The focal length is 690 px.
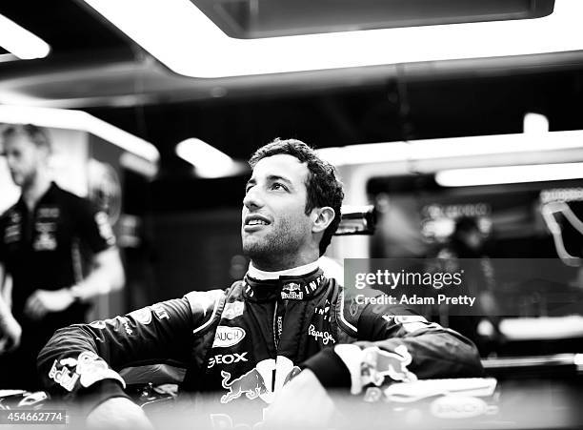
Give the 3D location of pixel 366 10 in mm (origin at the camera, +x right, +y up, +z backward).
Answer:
(235, 640, -2176)

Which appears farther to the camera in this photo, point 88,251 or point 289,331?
point 88,251

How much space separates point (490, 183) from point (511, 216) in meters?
0.12

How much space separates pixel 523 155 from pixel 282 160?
74cm

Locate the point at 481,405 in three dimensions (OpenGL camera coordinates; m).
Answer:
(0.51, -0.51, -1.87)

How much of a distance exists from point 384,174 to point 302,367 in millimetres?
687

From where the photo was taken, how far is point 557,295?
1.96 m

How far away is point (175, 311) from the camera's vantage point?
2.10m

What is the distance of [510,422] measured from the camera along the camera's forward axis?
6.15 feet

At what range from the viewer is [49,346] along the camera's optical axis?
202 cm

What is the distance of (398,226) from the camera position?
2199 mm

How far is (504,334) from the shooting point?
6.55ft

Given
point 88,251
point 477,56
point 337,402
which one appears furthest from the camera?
point 88,251

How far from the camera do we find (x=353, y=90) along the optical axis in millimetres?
2260

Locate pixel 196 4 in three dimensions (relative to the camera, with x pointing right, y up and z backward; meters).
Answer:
(-0.30, 0.66, -2.17)

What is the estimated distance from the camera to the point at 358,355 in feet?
5.88

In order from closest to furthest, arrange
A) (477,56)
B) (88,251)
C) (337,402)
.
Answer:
(337,402) → (477,56) → (88,251)

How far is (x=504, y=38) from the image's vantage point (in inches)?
81.6

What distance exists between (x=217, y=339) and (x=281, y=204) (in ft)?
1.43

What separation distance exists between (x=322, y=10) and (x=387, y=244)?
0.77m

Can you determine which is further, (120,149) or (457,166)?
(120,149)

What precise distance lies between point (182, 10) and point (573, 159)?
1.29 metres
